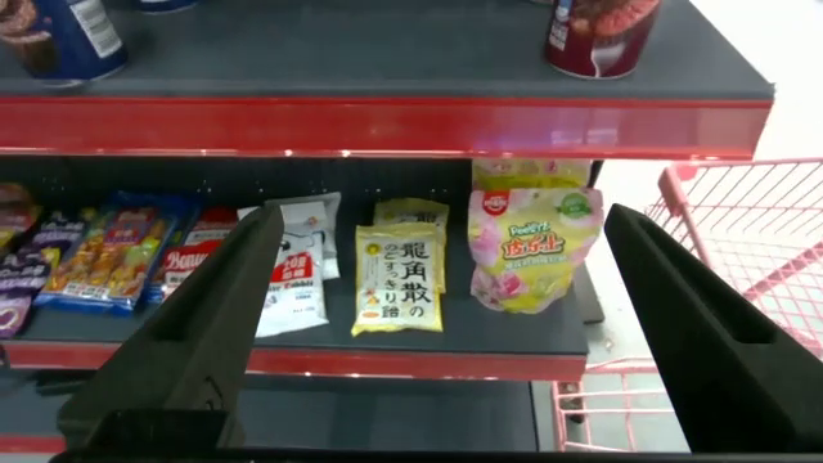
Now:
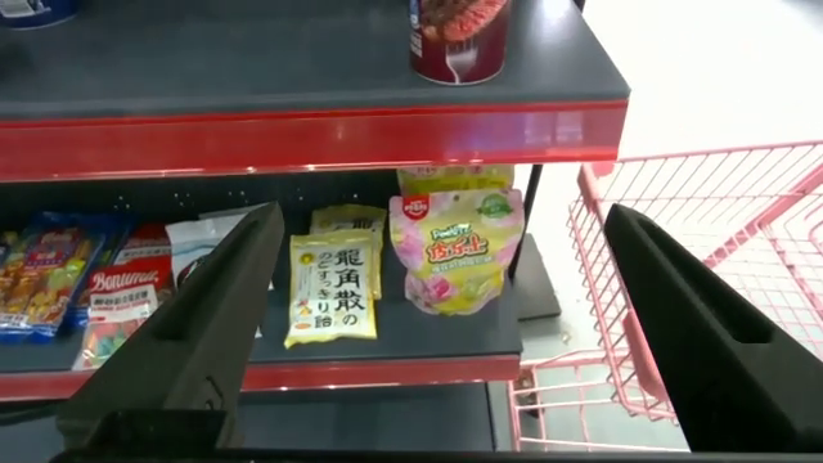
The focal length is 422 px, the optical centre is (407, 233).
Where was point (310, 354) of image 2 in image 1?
[375, 343]
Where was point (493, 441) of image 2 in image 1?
[536, 442]
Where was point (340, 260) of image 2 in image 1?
[406, 252]
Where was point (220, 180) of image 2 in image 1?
[289, 168]
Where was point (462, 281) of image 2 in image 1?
[533, 278]
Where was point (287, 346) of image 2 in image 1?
[354, 334]
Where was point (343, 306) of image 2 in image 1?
[410, 298]
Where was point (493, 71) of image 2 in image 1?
[631, 66]
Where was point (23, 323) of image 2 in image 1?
[105, 296]
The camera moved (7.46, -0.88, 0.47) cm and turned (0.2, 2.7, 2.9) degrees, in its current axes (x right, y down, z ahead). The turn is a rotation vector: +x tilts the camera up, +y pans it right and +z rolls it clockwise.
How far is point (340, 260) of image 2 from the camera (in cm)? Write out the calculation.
Same point in image 1: (406, 252)
Lens distortion: small
With the camera's turn undone = (406, 252) rotated by (-0.2, -2.7, -2.9) degrees = (387, 254)
Shift in x = 387 − 340 = 47 px
Pixels from centre = 387 − 407 = -20 px
Depth = (focal length × move right − pixels from centre × move ahead) / shift = (422 × 7.46 − (-20) × 0.47) / 47 = (3148.12 − (-9.4)) / 47 = 3157.52 / 47 = 67.2 cm
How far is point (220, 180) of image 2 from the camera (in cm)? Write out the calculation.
Same point in image 1: (289, 168)
Lens distortion: small
With the camera's turn undone = (289, 168) rotated by (-0.2, -2.7, -2.9) degrees = (264, 175)
Shift in x = 264 − 220 = 44 px
Pixels from centre = 264 − 407 = -143 px
Depth = (focal length × move right − pixels from centre × move ahead) / shift = (422 × 7.46 − (-143) × 0.47) / 44 = (3148.12 − (-67.21)) / 44 = 3215.33 / 44 = 73.1 cm
